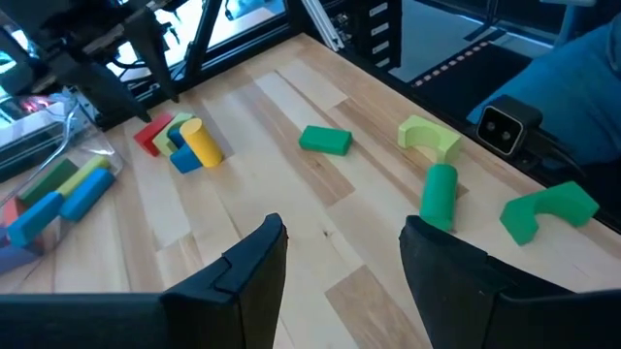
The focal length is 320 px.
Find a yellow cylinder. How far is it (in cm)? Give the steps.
Location: (195, 134)
Edges: (187, 121), (216, 165)
Size in pixels = √((216 − 187)² + (165 − 121)²) = 53 px
Actual size ≈ 6.5 cm
Depth = focal length × actual size / size in pixels = 320 × 6.5 / 53 = 39.2 cm
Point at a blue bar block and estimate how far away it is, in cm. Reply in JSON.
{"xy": [98, 182], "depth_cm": 41.4}
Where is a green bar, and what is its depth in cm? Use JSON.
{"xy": [63, 170], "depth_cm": 43.5}
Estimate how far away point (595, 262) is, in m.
0.25
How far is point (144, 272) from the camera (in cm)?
33.1
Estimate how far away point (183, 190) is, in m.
0.40
